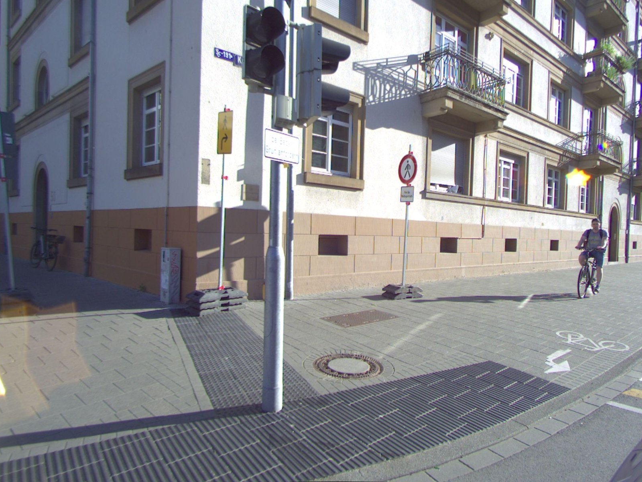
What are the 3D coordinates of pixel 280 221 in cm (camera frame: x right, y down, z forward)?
(-76, -36, 762)

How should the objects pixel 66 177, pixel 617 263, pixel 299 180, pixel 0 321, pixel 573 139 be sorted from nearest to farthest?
pixel 0 321 → pixel 299 180 → pixel 66 177 → pixel 573 139 → pixel 617 263

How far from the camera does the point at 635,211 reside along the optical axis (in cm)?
2272

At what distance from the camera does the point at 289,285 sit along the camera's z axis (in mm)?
7484

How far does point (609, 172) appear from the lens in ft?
62.3

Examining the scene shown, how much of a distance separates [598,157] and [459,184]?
29.9ft

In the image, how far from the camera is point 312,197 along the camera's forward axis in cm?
811

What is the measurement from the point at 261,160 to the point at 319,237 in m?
2.10

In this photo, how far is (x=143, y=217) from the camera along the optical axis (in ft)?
26.6

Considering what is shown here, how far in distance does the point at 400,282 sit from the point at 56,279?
799cm

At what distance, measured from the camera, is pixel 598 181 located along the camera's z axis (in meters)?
18.2

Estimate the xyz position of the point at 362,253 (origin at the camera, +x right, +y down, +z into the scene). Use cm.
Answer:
(96, 28, 898)

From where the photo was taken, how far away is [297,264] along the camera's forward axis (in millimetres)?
7893

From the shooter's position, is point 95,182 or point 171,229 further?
point 95,182

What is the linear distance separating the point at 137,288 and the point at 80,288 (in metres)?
1.15

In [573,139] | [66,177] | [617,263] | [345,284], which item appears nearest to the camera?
[345,284]

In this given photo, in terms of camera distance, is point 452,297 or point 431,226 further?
point 431,226

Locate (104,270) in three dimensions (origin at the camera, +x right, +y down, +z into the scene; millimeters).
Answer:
(-4977, 657, 9419)

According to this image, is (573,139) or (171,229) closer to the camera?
(171,229)

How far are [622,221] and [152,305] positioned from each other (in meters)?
23.4

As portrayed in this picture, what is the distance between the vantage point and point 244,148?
23.5 feet

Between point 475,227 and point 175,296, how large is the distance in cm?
875

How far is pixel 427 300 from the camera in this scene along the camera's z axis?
766cm
